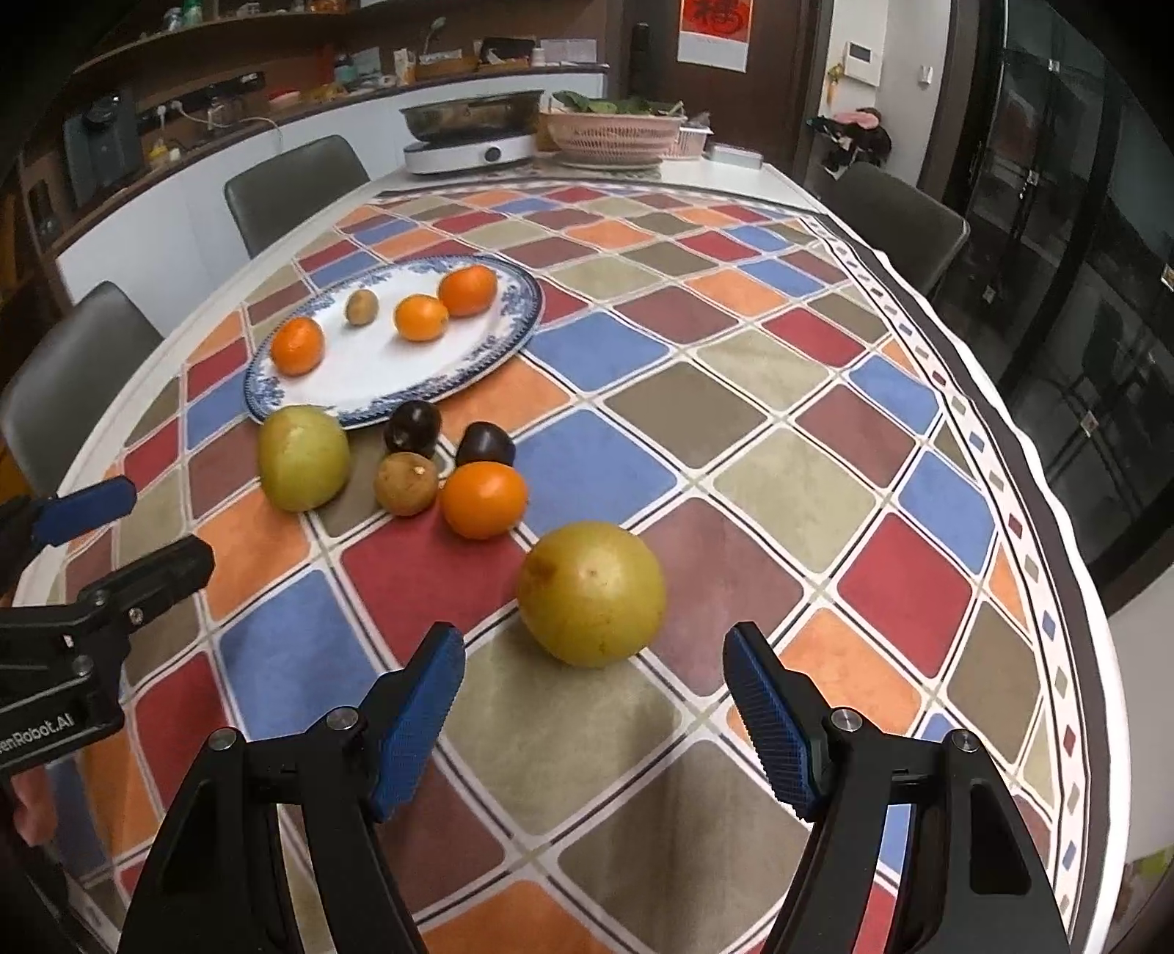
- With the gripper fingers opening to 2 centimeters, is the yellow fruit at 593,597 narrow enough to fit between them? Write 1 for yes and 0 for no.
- 0
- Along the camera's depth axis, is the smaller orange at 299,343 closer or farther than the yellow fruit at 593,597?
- Farther
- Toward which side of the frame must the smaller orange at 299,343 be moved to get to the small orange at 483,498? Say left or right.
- Right
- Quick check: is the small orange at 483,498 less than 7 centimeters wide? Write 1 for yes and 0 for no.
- 1
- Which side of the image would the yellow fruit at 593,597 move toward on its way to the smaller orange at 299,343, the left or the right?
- Left
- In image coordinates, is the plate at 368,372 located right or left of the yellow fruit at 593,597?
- Left
